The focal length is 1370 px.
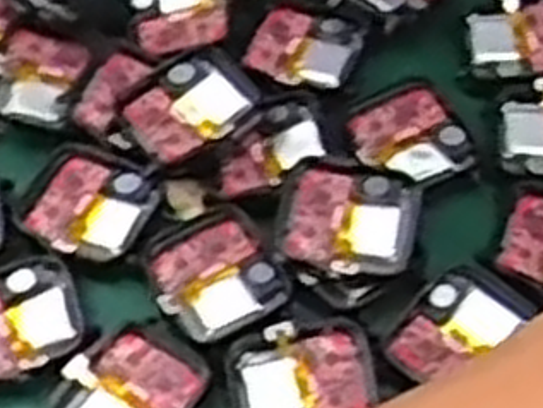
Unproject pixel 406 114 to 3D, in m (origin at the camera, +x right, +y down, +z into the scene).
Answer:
(0.045, -0.030, 0.455)

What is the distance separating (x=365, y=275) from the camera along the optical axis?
1.348ft

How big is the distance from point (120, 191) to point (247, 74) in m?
0.058

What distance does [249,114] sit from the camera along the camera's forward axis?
0.444 metres

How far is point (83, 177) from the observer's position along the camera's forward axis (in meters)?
0.450

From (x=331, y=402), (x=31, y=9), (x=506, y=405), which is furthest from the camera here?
(x=31, y=9)

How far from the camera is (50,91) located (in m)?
0.464

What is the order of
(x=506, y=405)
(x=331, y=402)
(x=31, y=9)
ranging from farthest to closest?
(x=31, y=9)
(x=331, y=402)
(x=506, y=405)

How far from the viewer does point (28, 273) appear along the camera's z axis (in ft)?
1.411

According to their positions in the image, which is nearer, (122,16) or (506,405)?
(506,405)

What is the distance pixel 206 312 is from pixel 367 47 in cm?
11.4

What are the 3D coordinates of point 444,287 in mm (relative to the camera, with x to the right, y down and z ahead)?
(53, 25, 414)

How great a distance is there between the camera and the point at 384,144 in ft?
1.473

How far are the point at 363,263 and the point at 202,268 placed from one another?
2.06 inches

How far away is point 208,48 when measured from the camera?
46.6cm

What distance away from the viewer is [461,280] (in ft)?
1.365

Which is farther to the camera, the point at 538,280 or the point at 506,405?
the point at 538,280

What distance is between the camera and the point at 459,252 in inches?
16.62

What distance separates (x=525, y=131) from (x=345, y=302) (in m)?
0.085

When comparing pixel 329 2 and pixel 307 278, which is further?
pixel 329 2

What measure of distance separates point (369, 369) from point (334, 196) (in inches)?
2.19

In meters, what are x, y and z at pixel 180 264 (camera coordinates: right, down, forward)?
(-0.028, 0.019, 0.430)
